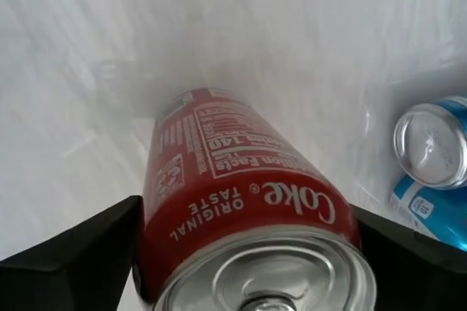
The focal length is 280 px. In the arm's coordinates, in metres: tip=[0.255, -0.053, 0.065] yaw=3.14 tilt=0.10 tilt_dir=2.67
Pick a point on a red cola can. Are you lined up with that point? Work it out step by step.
Red cola can: at (248, 240)
Spot straight below the gripper: (228, 206)
Offset right in the picture ≈ -0.003 m
Offset up in the picture ≈ 0.018 m (measured parallel to the ground, though from here the point appears below the landing spot)
Picture right, in the arm's axes = (cos(yaw), sin(yaw)) = (cos(3.14), sin(3.14)) = (-1.000, 0.002)
Picture up, in the arm's axes = (-sin(yaw), cos(yaw)) = (-0.002, -1.000)
Move = offset right * picture right + offset up * picture up = -0.003 * (-1.000, 0.002) + 0.018 * (-0.002, -1.000) = (0.003, -0.018) m
New position = tip + move = (0.255, -0.053) + (0.003, -0.018) = (0.258, -0.071) m
Length of the move = sqrt(0.003^2 + (-0.018)^2) = 0.018 m
Lined up (within 0.02 m)? 0.018 < 0.02, so yes
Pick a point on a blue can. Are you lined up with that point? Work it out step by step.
Blue can: at (438, 211)
Spot straight below the gripper: (228, 206)
Offset right in the picture ≈ 0.138 m
Offset up in the picture ≈ -0.036 m
Picture right, in the arm's axes = (cos(yaw), sin(yaw)) = (cos(3.14), sin(3.14)) = (-1.000, 0.002)
Picture up, in the arm's axes = (-sin(yaw), cos(yaw)) = (-0.002, -1.000)
Move = offset right * picture right + offset up * picture up = 0.138 * (-1.000, 0.002) + (-0.036) * (-0.002, -1.000) = (-0.138, 0.036) m
New position = tip + move = (0.255, -0.053) + (-0.138, 0.036) = (0.117, -0.017) m
Length of the move = sqrt((-0.138)^2 + 0.036^2) = 0.143 m
Lined up (within 0.02 m)? 0.143 >= 0.02, so no
